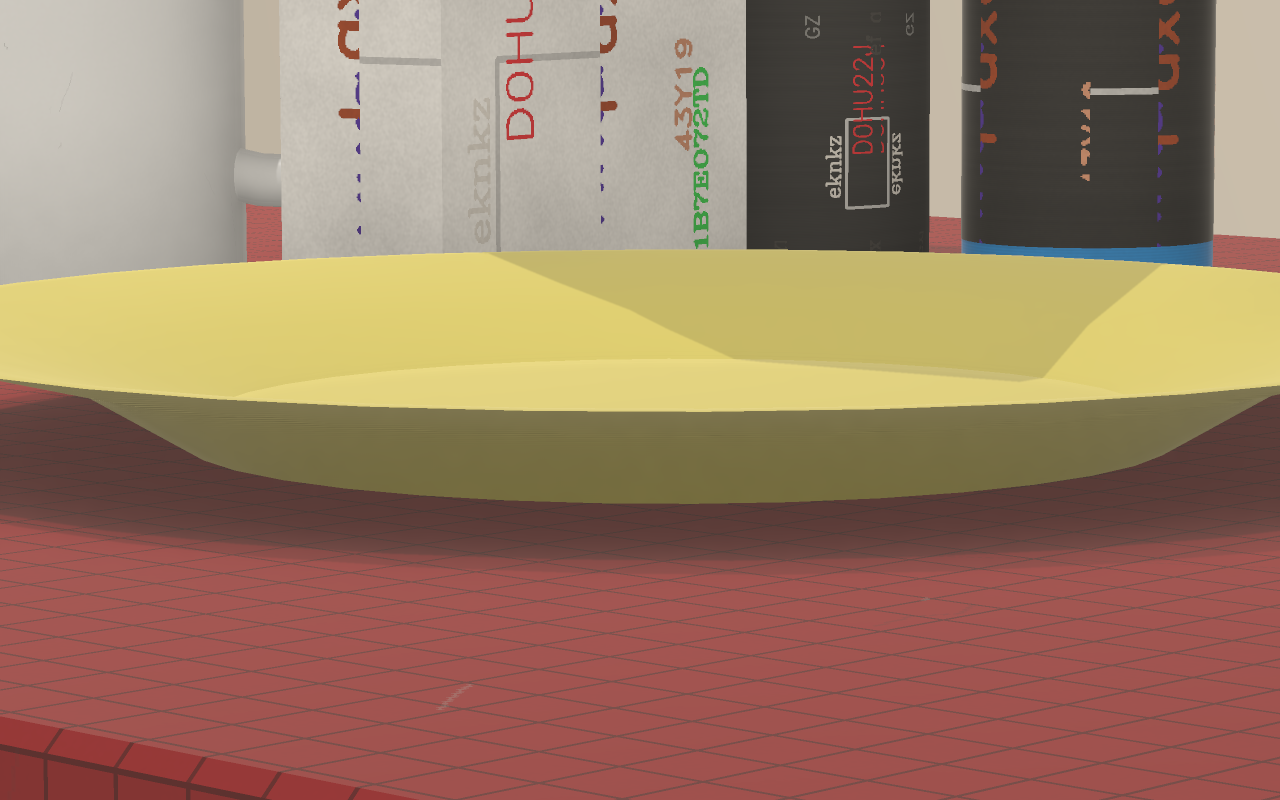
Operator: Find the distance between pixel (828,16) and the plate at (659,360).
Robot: 15.7 cm
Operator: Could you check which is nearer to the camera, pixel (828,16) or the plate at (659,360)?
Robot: the plate at (659,360)
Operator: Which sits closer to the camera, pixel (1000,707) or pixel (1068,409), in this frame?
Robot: pixel (1000,707)
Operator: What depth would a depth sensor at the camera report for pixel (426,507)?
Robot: 56.3 cm
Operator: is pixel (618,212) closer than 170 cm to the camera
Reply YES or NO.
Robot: YES
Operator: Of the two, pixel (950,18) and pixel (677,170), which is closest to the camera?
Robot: pixel (677,170)
